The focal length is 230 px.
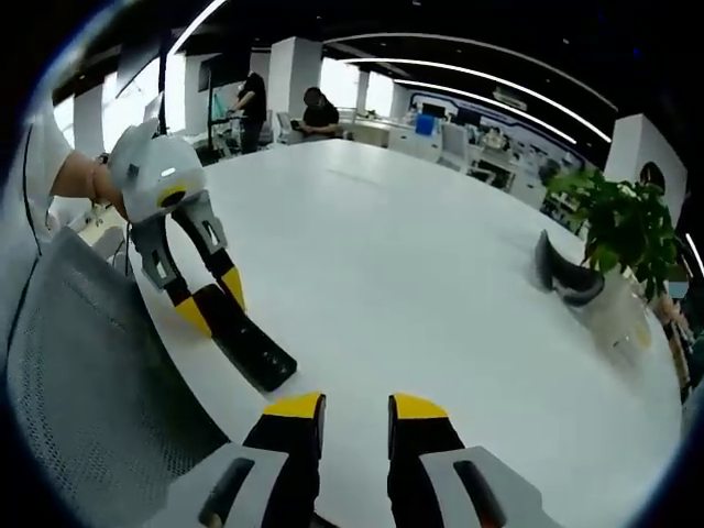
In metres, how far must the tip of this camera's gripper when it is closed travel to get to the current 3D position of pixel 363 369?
0.07

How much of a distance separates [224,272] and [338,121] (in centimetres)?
263.5

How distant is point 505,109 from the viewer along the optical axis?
3.09 m

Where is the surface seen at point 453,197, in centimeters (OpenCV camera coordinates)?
(28.4, -23.9, 58.4)

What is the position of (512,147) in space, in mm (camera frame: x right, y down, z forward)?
(3379, -2860, 3472)

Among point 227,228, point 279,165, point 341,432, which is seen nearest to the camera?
point 341,432

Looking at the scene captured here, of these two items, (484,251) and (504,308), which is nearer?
(504,308)

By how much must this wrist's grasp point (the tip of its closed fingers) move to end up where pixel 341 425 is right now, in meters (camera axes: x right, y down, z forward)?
(-0.021, 0.058, 0.031)

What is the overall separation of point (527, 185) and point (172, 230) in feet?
8.83

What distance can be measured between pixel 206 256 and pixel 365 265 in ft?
0.65

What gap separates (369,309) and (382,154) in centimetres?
88.3

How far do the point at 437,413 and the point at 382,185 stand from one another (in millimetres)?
574

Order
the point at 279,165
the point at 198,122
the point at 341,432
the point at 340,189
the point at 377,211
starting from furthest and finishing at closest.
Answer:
1. the point at 198,122
2. the point at 279,165
3. the point at 340,189
4. the point at 377,211
5. the point at 341,432

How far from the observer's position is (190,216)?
0.564ft

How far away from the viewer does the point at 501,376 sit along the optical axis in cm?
19.7

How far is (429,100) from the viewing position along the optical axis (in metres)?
4.04

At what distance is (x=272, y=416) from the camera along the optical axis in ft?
0.26

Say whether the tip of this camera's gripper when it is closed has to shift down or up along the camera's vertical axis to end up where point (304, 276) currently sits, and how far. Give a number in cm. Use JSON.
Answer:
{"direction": "up", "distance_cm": 6.2}

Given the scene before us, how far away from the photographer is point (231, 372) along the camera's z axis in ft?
0.58

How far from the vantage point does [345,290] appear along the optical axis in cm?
26.9

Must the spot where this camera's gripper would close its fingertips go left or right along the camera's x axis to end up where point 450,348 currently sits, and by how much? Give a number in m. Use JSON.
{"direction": "right", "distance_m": 0.091}

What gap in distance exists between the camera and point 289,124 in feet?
8.44

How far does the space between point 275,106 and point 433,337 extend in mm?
4143

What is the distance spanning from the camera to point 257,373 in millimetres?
173

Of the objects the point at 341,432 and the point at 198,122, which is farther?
the point at 198,122

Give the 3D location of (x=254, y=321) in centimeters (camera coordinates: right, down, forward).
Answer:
(-10.2, 4.1, 22.2)

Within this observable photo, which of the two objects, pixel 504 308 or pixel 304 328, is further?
pixel 504 308
